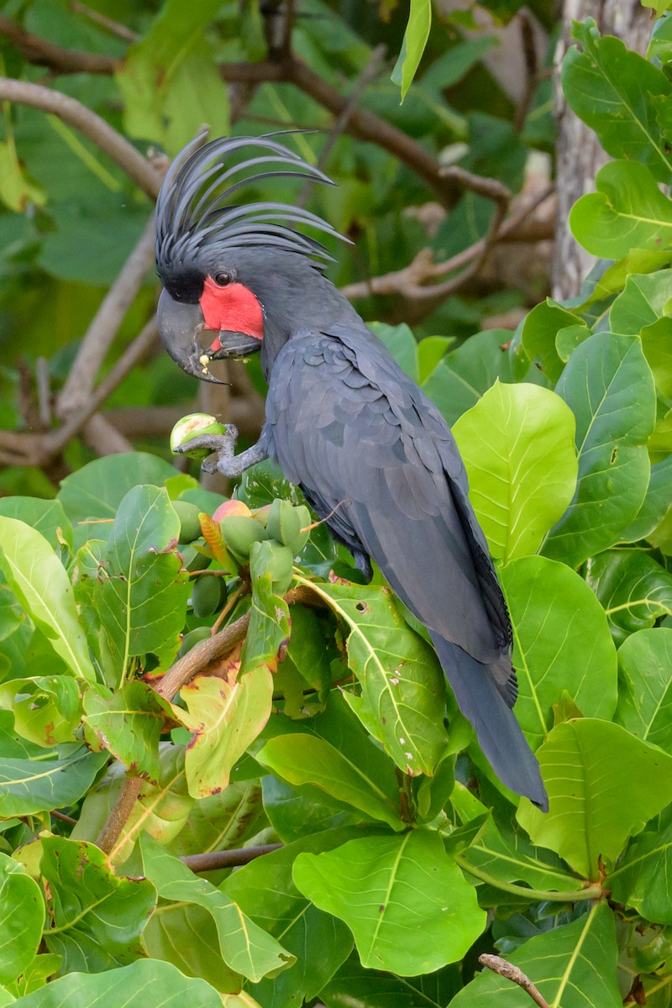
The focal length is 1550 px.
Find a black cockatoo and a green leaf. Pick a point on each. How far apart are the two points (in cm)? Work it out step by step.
Black cockatoo: at (338, 418), depth ≈ 130.3 cm
Green leaf: at (606, 443), depth ≈ 117.2 cm
Offset across the image ≈ 20.4 cm
Depth offset = 130.3 - 117.2 = 13.1 cm
Distance = √(offset across the image² + depth offset²) = √(20.4² + 13.1²) = 24.2 cm
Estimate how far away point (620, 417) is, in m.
1.168
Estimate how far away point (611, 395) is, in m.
1.174
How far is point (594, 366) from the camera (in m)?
1.187
